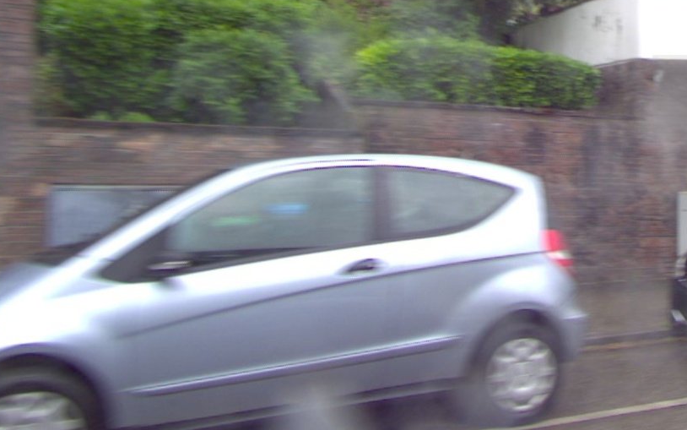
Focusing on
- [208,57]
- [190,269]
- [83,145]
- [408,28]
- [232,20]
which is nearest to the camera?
[190,269]

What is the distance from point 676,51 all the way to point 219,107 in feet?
19.1

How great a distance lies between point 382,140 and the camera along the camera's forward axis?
30.3 ft

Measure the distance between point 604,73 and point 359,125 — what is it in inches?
150

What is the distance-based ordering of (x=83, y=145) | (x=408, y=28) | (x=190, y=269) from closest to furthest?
1. (x=190, y=269)
2. (x=83, y=145)
3. (x=408, y=28)

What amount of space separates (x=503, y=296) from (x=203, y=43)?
522cm

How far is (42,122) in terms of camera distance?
820 centimetres

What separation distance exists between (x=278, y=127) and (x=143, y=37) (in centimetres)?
180

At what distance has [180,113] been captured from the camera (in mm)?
9490

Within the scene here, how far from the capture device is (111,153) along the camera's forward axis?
27.4 feet

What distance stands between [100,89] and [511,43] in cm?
602

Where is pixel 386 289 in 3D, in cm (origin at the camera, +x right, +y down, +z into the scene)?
(25, 39, 463)

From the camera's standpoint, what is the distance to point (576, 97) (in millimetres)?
10463

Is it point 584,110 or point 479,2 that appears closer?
point 584,110

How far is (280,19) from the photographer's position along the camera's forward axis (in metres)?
9.95

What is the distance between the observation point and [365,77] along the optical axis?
984cm

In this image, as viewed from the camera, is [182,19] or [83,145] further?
[182,19]

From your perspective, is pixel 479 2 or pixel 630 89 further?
pixel 479 2

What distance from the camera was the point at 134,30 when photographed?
9.27m

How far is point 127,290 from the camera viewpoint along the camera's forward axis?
14.2ft

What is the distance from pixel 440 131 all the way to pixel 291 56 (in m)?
1.92

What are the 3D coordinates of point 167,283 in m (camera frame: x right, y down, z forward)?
(-0.82, 0.31, 4.36)

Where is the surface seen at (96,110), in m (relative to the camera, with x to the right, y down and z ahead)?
(-2.55, -1.09, 9.59)
